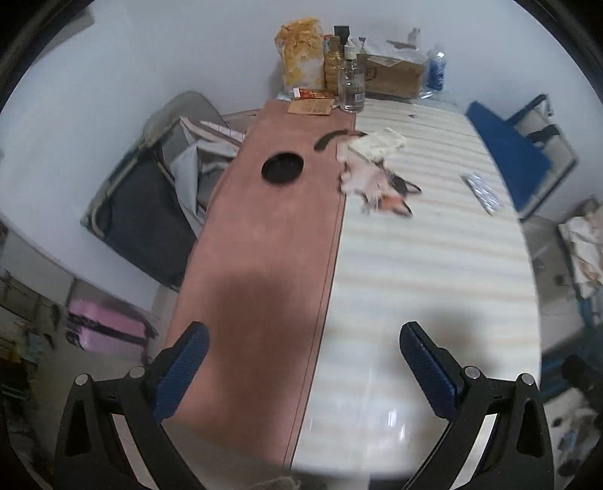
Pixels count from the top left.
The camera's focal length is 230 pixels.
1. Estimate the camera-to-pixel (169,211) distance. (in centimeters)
92.7cm
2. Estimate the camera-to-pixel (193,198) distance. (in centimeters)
87.7cm
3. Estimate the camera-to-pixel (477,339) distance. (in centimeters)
26.1cm
